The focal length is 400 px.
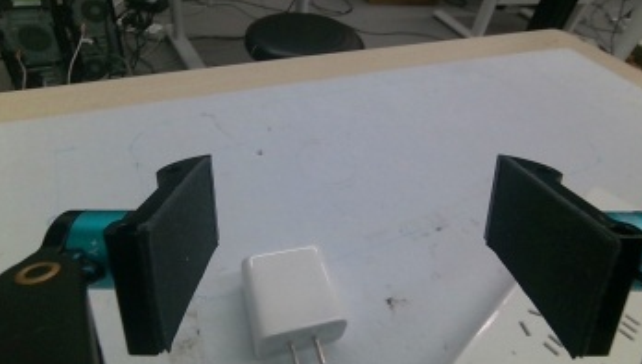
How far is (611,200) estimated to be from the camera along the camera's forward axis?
0.298 meters

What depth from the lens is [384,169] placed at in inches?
13.09

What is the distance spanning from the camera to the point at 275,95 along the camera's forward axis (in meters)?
0.389

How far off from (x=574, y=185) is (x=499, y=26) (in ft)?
7.590

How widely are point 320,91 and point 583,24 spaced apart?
2.781 meters

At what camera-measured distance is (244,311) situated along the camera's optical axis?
226mm

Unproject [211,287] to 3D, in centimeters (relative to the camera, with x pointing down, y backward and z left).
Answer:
(6.1, -23.4, 6.4)

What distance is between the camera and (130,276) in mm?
70

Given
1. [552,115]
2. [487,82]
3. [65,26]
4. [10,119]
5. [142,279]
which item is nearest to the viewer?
[142,279]

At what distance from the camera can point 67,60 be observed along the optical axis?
4.204 ft

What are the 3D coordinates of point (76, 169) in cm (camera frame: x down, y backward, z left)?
(-0.9, -28.5, 17.6)

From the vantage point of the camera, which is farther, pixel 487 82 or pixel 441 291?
pixel 487 82

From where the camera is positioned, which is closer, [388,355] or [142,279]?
[142,279]

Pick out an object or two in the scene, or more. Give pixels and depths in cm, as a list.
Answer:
- small white plug adapter [292,309]: 20.3 cm

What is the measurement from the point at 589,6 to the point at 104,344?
341.4 cm

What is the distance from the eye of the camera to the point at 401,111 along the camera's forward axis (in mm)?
398

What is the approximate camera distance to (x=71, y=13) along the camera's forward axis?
1.295m
